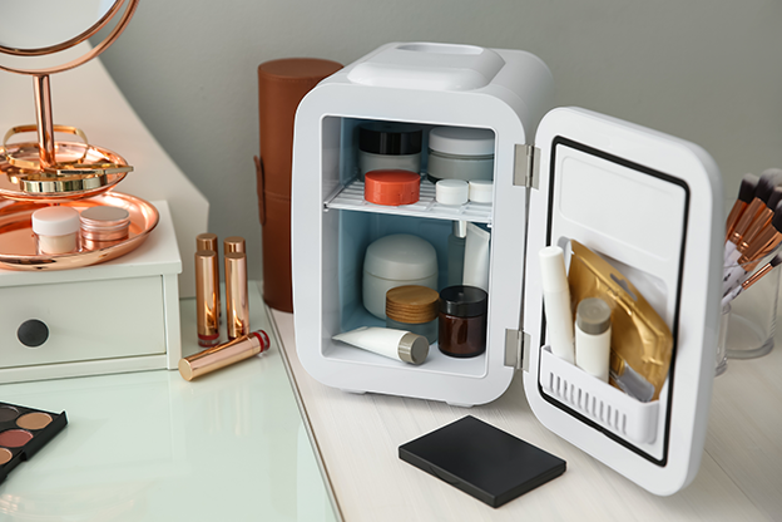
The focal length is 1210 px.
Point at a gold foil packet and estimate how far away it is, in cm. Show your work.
Location: (627, 323)
Opposite edges: (574, 240), (661, 388)
Apparent span = sqrt((661 - 574)**2 + (388 - 240)**2) = 172 px
Real span ~ 11.3 cm
Depth = focal length * real span / apparent span = 1210 * 11.3 / 172 = 79.5 cm
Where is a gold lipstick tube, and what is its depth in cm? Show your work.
Location: (207, 298)
Opposite edges: (206, 250), (208, 345)
Apparent span = sqrt((208 - 206)**2 + (345 - 250)**2) = 95 px
Real span ~ 8.1 cm
Depth = focal length * real span / apparent span = 1210 * 8.1 / 95 = 103.2 cm
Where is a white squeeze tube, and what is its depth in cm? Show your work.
Location: (557, 303)
Opposite edges: (549, 246), (568, 362)
Apparent span = sqrt((568 - 549)**2 + (362 - 246)**2) = 118 px
Real span ~ 7.9 cm
Depth = focal length * real span / apparent span = 1210 * 7.9 / 118 = 81.0 cm
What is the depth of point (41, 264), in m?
0.932
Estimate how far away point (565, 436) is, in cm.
87.1
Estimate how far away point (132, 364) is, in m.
0.989
